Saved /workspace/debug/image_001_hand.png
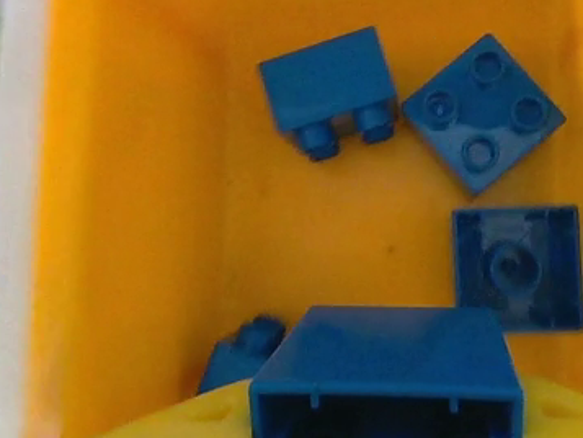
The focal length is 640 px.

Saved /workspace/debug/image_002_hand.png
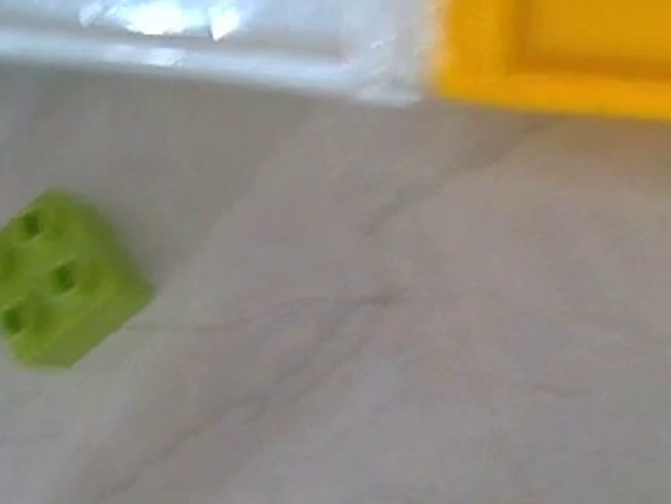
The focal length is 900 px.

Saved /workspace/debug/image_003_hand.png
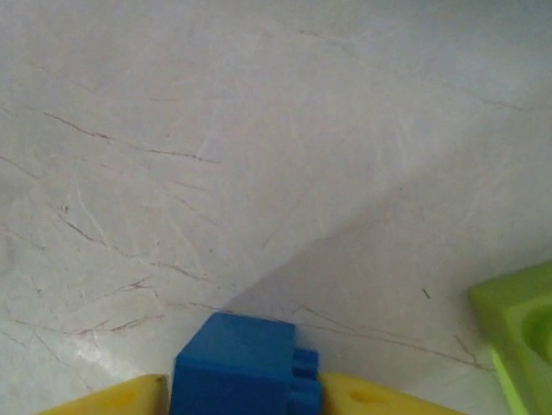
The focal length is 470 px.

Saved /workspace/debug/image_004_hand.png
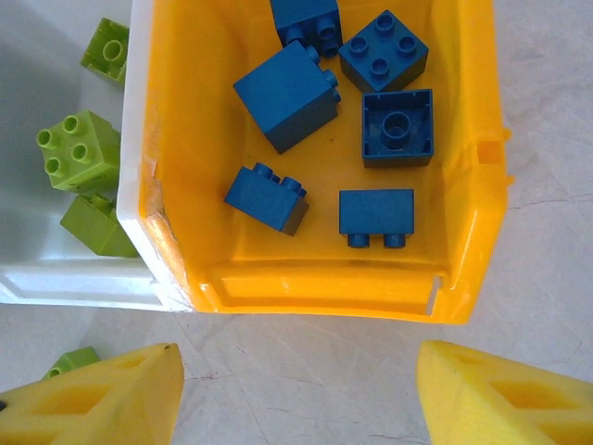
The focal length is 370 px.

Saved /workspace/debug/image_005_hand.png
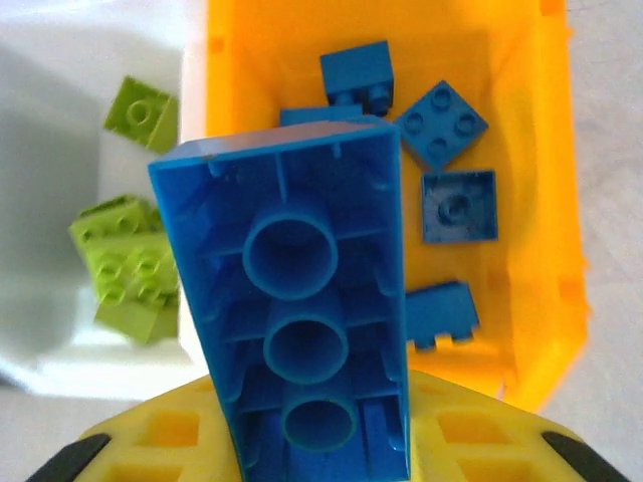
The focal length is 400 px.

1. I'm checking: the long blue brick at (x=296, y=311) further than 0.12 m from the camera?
No.
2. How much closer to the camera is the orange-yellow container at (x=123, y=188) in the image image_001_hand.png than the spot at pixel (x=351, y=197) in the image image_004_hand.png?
0.023 m.
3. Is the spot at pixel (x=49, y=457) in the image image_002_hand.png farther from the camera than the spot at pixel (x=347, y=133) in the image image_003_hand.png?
Yes.
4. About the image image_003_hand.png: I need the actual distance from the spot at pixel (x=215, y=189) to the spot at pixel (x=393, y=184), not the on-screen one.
0.038 m.
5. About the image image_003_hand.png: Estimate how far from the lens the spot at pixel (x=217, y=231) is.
0.104 m.
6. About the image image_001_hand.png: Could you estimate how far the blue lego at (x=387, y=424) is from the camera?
0.076 m.
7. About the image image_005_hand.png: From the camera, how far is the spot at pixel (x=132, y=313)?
0.194 m.
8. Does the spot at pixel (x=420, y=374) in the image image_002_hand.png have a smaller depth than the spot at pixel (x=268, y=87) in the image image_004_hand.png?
No.
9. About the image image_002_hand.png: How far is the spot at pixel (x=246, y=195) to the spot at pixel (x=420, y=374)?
0.062 m.
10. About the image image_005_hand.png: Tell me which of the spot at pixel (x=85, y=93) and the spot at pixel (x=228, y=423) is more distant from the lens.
The spot at pixel (x=85, y=93).
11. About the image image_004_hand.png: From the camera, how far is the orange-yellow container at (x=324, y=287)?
0.149 m.
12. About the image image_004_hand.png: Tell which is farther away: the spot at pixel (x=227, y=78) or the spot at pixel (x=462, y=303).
The spot at pixel (x=227, y=78).
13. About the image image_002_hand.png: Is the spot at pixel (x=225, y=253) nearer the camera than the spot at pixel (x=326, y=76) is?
No.
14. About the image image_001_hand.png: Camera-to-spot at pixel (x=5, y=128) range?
0.127 m.
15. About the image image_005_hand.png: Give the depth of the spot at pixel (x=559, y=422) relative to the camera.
0.184 m.
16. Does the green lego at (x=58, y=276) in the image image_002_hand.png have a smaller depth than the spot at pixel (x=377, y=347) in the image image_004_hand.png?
No.
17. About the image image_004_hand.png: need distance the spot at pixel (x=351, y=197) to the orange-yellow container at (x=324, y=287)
0.041 m.
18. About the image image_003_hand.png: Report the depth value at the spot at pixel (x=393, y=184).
0.101 m.
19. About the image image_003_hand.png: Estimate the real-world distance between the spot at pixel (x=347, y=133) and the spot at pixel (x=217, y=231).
0.035 m.
